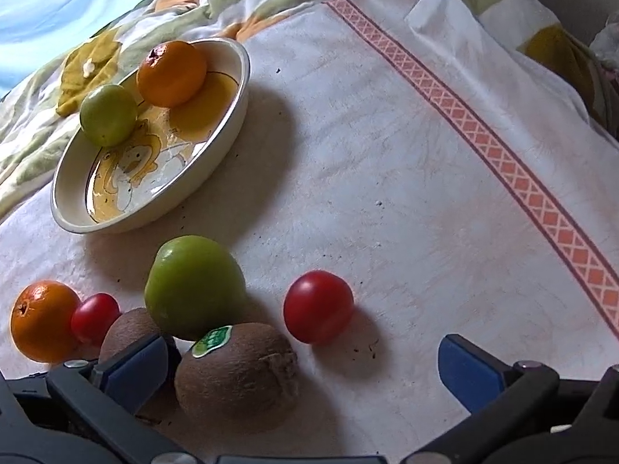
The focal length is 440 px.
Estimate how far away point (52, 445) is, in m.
0.05
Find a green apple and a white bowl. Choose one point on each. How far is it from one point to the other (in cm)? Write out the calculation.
Green apple: at (194, 291), depth ≈ 19.8 cm
White bowl: at (227, 55), depth ≈ 32.9 cm
Offset in the image plane ≈ 17.3 cm
Depth offset = 32.9 − 19.8 = 13.1 cm
Distance = √(offset in the image plane² + depth offset²) = √(17.3² + 13.1²) = 21.7 cm
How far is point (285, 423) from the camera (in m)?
0.19
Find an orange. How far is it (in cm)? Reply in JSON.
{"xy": [172, 74], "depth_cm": 32.0}
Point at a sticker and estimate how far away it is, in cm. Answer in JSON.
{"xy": [213, 338], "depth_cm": 18.1}
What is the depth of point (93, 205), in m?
0.33
